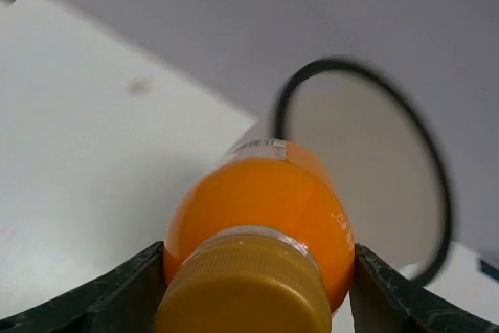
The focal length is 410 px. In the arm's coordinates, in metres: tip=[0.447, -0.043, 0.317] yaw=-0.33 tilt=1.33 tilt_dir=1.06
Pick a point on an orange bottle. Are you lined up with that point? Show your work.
Orange bottle: at (263, 214)
Where the gripper would land if it went straight down: (260, 253)
Offset right in the picture ≈ -0.020 m
Offset up in the picture ≈ 0.000 m
Picture right, in the arm's axes = (cos(yaw), sin(yaw)) = (cos(-0.33), sin(-0.33)) = (0.946, -0.324)
Picture up, in the arm's axes = (-sin(yaw), cos(yaw)) = (0.324, 0.946)
Move = offset right * picture right + offset up * picture up = -0.020 * (0.946, -0.324) + 0.000 * (0.324, 0.946) = (-0.019, 0.006) m
Goal = tip + move = (0.447, -0.043) + (-0.019, 0.006) = (0.428, -0.037) m
Length of the move = sqrt((-0.019)^2 + 0.006^2) = 0.01992 m
Lined up (within 0.02 m)? 0.01992 < 0.02, so yes
